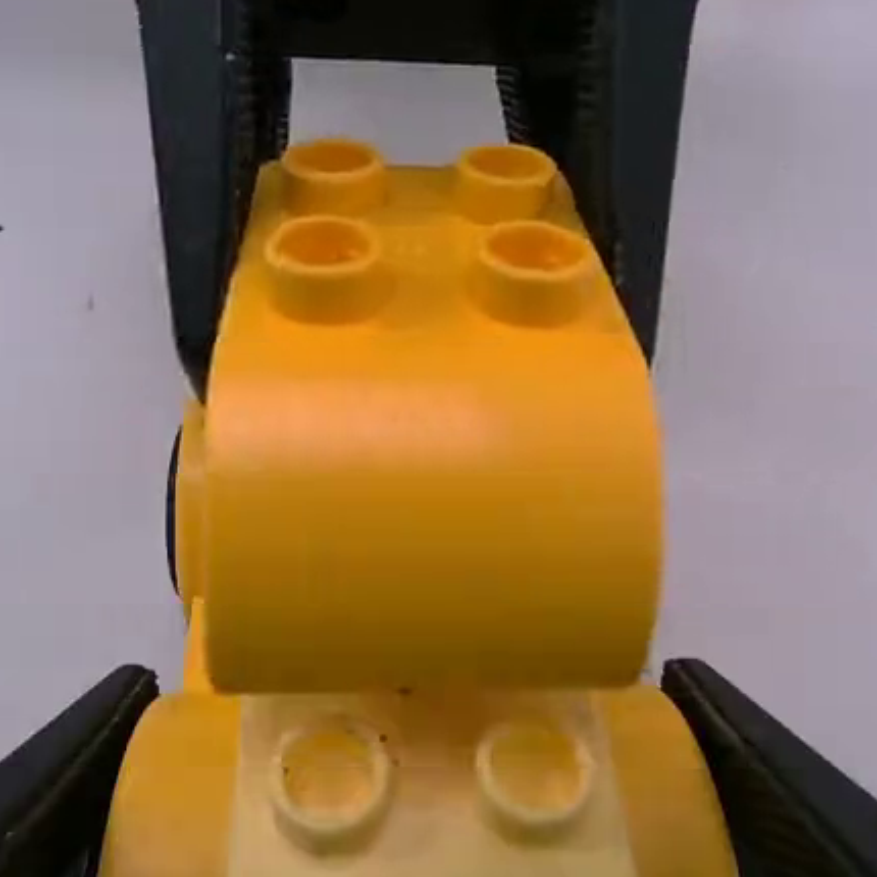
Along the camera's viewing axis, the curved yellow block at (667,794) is 7 centimeters out.
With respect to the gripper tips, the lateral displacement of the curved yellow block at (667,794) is 2 centimeters right.
